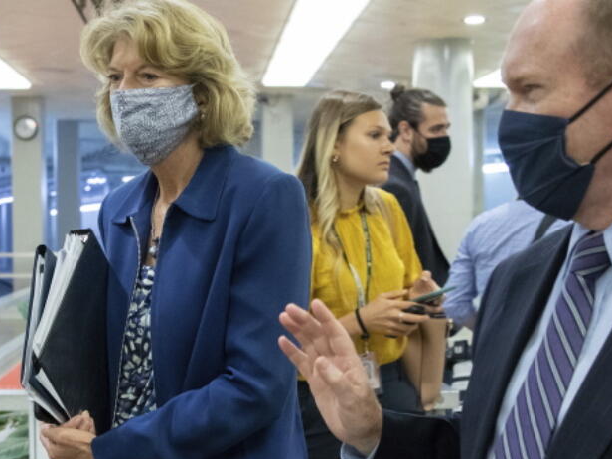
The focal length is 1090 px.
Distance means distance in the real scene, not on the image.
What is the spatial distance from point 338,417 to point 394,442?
100 millimetres

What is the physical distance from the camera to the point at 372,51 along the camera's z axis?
1666 centimetres

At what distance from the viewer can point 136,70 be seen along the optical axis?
7.29ft

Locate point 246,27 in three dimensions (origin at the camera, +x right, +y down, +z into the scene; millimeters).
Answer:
(-776, -2707, 14936)

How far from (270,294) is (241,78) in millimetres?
498

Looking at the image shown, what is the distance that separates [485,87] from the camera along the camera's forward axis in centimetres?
2114

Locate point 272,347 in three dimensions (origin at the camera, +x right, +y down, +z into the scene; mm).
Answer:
(-63, 225, 2082)

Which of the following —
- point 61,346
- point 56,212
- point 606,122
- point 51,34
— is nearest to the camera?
point 606,122

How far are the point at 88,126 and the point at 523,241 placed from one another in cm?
2947

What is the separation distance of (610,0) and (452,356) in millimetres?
4511

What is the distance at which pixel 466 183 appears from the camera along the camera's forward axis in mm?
15405

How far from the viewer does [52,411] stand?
2.12 metres

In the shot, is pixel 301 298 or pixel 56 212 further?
pixel 56 212

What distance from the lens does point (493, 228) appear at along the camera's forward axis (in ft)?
13.2

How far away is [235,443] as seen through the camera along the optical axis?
6.79 feet

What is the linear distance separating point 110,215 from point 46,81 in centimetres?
1941

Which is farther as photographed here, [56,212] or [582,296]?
[56,212]

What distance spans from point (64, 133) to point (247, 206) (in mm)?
27926

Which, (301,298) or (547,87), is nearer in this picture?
(547,87)

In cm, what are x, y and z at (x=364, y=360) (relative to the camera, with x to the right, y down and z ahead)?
(16, 35, 292)

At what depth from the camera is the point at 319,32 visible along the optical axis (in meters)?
15.2

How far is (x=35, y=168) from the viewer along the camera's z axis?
77.0ft

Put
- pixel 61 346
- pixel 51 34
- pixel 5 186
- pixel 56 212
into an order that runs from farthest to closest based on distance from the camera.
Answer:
pixel 5 186, pixel 56 212, pixel 51 34, pixel 61 346
